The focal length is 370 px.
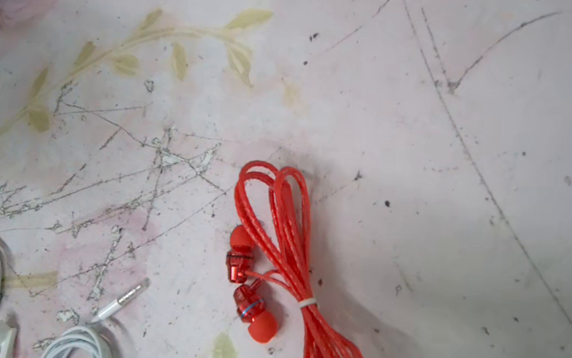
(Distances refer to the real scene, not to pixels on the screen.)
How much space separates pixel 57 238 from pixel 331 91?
181mm

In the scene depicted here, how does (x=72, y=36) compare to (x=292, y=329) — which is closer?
(x=292, y=329)

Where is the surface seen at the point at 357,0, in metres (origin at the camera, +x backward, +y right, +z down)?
(-0.180, 0.035, -0.080)

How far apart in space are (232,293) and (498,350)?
0.355ft

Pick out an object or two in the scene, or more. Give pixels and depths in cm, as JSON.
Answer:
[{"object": "red earphone coil", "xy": [296, 281], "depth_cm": 13.8}]

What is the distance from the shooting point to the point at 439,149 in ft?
0.48

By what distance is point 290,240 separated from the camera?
141 mm

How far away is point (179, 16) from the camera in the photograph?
0.23m

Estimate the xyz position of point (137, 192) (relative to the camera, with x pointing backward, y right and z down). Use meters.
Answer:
(-0.208, -0.082, 0.008)

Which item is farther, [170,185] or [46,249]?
[46,249]

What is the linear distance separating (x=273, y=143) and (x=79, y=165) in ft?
0.44

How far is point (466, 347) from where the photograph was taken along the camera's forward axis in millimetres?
124

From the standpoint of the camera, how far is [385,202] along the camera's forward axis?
0.15 m

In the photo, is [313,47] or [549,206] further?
[313,47]

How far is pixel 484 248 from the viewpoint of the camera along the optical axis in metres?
0.13

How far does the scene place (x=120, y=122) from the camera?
22.9cm

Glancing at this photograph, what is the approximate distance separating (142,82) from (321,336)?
177 mm

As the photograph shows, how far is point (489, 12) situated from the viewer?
0.497ft
